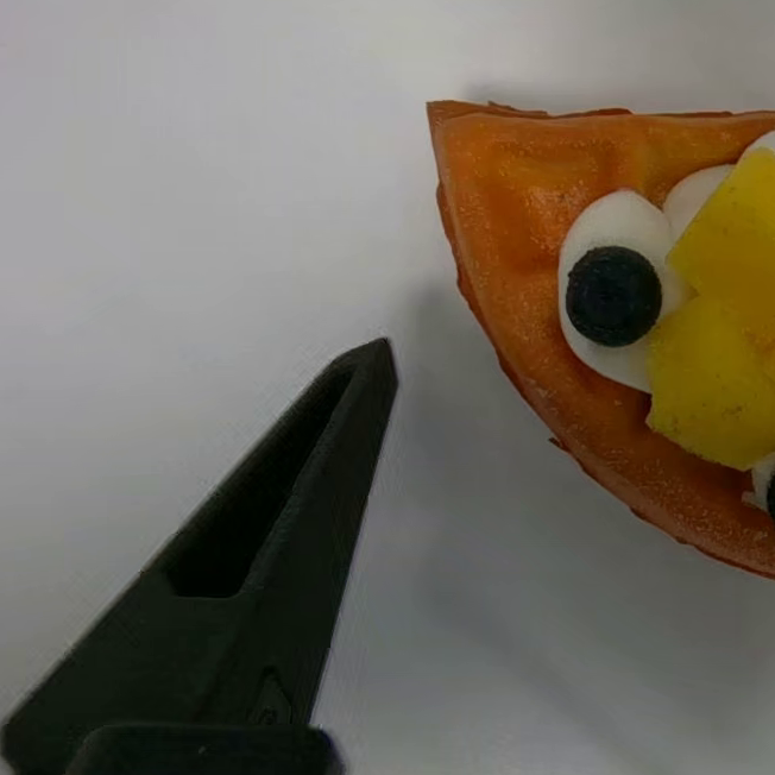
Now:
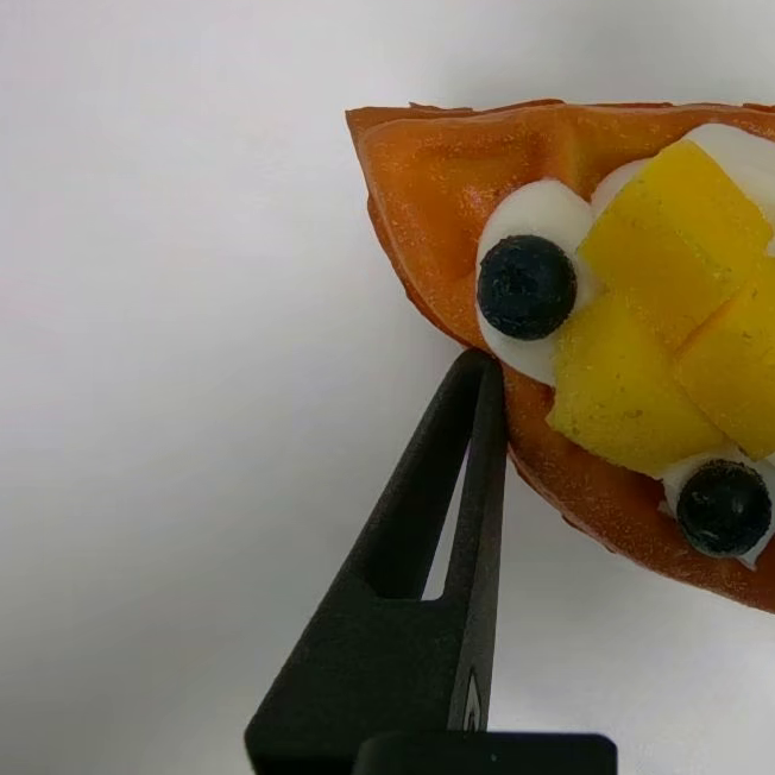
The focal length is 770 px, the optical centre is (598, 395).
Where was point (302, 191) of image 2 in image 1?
[351, 51]
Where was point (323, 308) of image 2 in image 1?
[379, 194]
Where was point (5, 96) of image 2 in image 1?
out of view
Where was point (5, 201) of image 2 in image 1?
[10, 70]
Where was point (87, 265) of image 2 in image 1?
[104, 146]
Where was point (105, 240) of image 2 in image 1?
[124, 116]
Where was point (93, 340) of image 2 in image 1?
[113, 235]
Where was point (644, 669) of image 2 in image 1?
[772, 644]
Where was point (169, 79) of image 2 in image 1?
out of view
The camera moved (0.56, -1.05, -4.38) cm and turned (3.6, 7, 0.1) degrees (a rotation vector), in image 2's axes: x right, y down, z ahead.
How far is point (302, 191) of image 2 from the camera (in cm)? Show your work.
In image 1: (351, 51)
Lens distortion: small
With the camera's turn undone = (351, 51) rotated by (-3.6, -7, -0.1) degrees = (250, 93)
Shift in y = 93 - 191 = -98 px
Pixels from centre = 93 - 395 = -302 px
Depth = (focal length × move down - pixels from centre × move ahead) / shift = (770 × (-1.05) - (-302) × (-4.38)) / (-98) = (-808.5 - 1322.76) / (-98) = -2131.26 / (-98) = 21.7 cm
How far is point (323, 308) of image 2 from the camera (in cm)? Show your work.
In image 1: (379, 194)
Lens distortion: small
With the camera's turn undone = (379, 194) rotated by (-3.6, -7, -0.1) degrees = (277, 238)
Shift in y = 238 - 308 = -70 px
Pixels from centre = 238 - 395 = -157 px
Depth = (focal length × move down - pixels from centre × move ahead) / shift = (770 × (-1.05) - (-157) × (-4.38)) / (-70) = (-808.5 - 687.66) / (-70) = -1496.16 / (-70) = 21.4 cm
